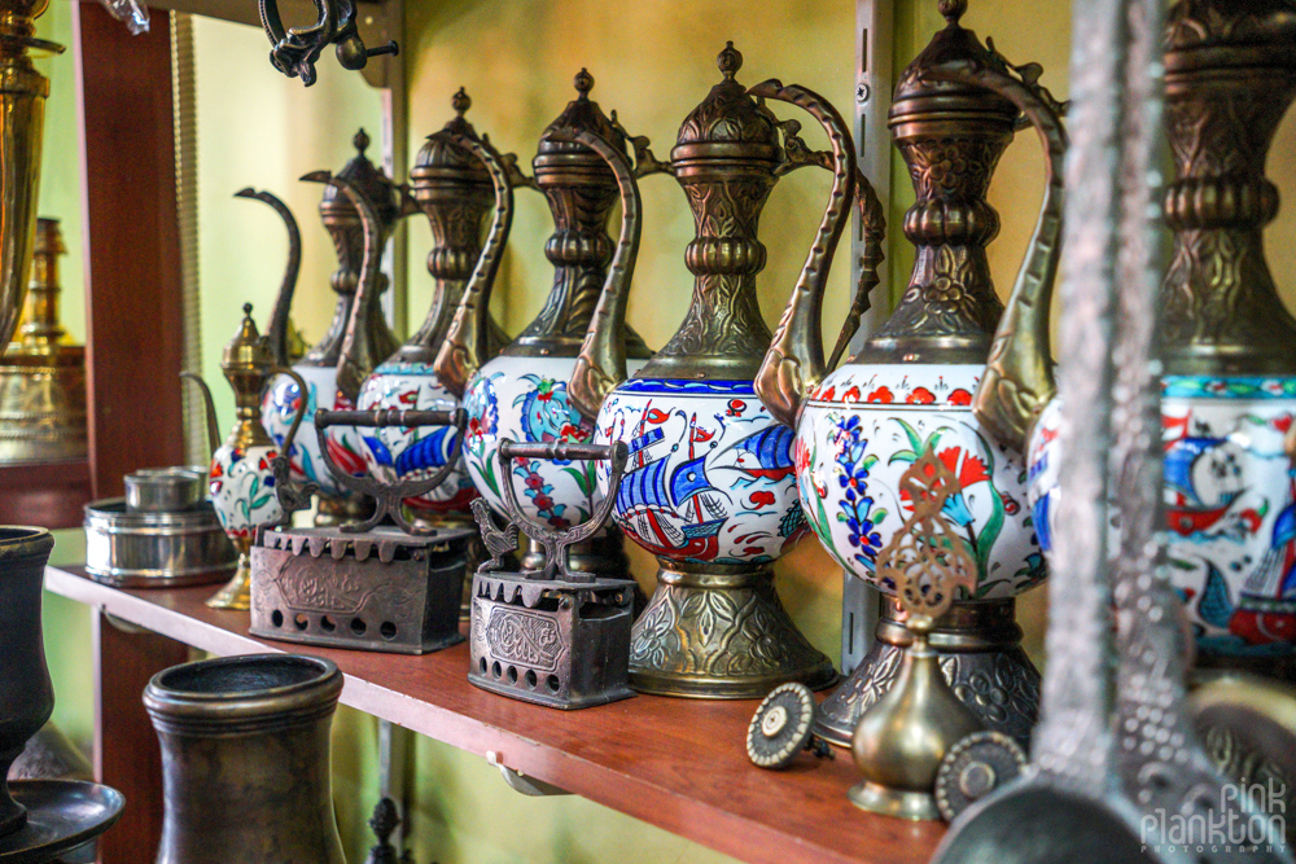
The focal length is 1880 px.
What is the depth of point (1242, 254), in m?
0.938
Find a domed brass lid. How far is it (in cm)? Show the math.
Location: (727, 119)
Edges: (723, 153), (732, 43)
Apparent size = √((732 − 723)² + (153 − 43)²) = 110 px
Real size ≈ 6.9 cm
Depth = focal length × real size / apparent size = 1880 × 6.9 / 110 = 117.9 cm
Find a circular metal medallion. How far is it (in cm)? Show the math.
Location: (780, 726)
Edges: (760, 766), (804, 684)
Apparent size = √((804 − 760)² + (766 − 684)²) = 93 px
Real size ≈ 5.0 cm
Depth = focal length × real size / apparent size = 1880 × 5.0 / 93 = 101.1 cm
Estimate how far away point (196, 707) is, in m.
1.079
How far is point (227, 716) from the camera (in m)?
1.078
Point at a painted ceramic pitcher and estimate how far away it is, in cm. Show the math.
Location: (717, 416)
Edges: (696, 696), (738, 53)
Apparent size = √((738 − 696)² + (696 − 53)²) = 644 px
Real size ≈ 40.4 cm
Depth = focal length × real size / apparent size = 1880 × 40.4 / 644 = 117.9 cm
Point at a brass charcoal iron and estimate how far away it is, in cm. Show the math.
Location: (551, 604)
Edges: (543, 446), (554, 707)
Apparent size = √((554 − 543)² + (707 − 446)²) = 261 px
Real size ≈ 16.1 cm
Depth = focal length × real size / apparent size = 1880 × 16.1 / 261 = 116.0 cm
